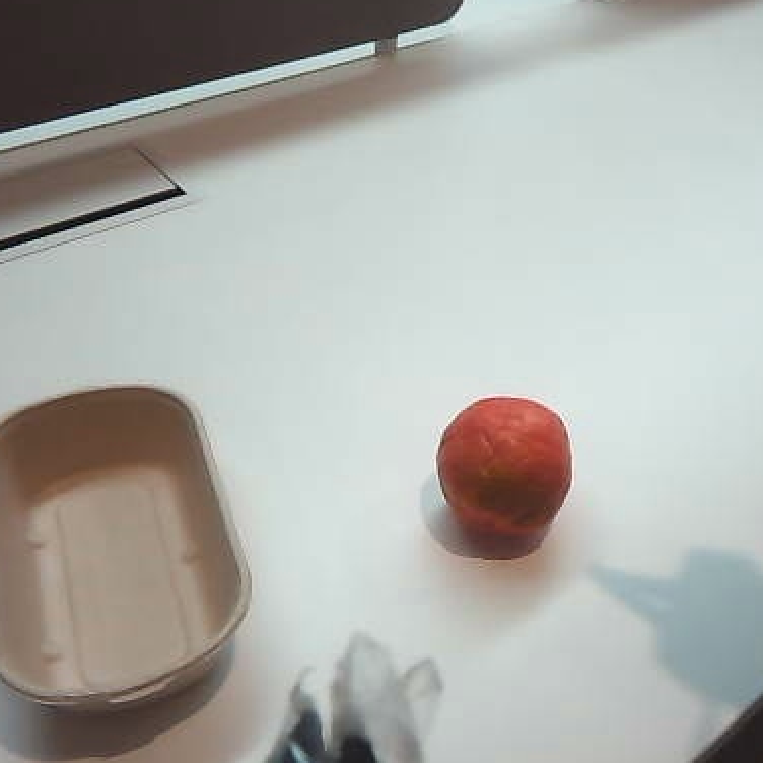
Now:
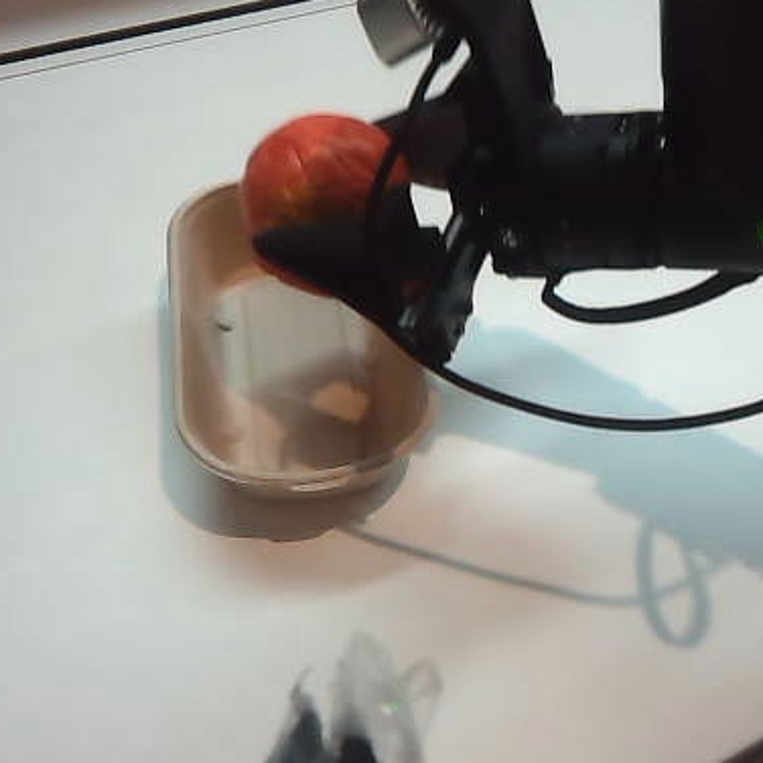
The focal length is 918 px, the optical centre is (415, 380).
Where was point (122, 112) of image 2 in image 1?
out of view
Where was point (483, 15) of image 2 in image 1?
moved
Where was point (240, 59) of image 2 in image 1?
[44, 279]
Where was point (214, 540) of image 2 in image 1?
out of view
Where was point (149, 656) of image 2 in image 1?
out of view
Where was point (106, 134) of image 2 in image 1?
out of view
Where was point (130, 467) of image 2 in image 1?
out of view
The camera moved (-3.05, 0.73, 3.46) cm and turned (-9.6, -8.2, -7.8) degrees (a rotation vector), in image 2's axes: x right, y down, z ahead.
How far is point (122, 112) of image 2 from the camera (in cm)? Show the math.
In image 1: out of view, so can't triangulate
Depth by eye: about 58.4 cm
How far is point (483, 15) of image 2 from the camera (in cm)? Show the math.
In image 1: it moved, so can't triangulate
Depth by eye: about 29.8 cm
